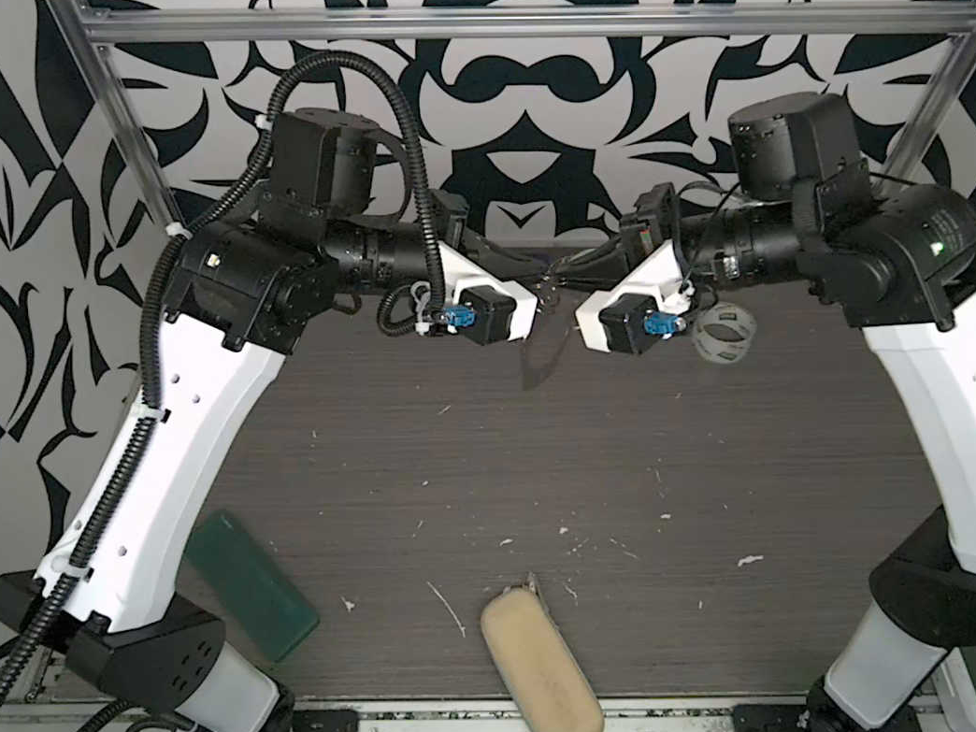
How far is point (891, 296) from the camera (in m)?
0.401
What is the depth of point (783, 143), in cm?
43.6
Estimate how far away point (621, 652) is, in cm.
81.9
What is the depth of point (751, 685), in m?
0.803
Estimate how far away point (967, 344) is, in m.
0.400
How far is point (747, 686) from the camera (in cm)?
79.9
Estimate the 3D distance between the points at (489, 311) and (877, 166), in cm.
97.5
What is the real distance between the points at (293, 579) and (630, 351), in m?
0.617
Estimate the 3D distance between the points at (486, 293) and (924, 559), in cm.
35.6
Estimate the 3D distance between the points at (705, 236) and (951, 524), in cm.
24.2
